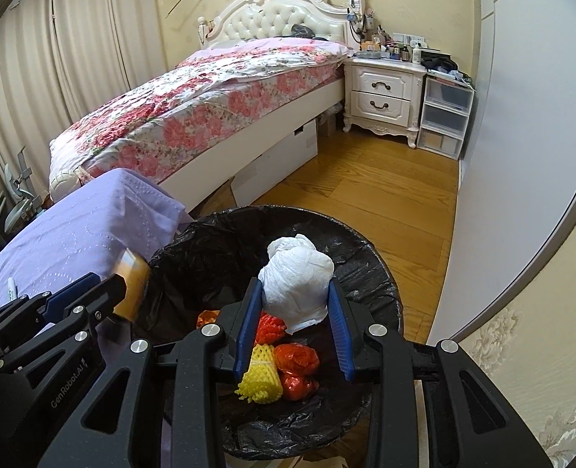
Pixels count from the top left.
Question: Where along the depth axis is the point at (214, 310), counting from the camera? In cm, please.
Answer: 30.4 cm.

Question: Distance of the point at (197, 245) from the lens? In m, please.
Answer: 0.282 m.

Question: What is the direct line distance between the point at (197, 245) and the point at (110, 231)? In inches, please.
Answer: 4.3 in.

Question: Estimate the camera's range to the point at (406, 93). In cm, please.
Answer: 116.7 cm.

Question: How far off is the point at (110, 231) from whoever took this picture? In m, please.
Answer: 0.207 m.

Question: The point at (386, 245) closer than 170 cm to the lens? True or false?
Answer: True.

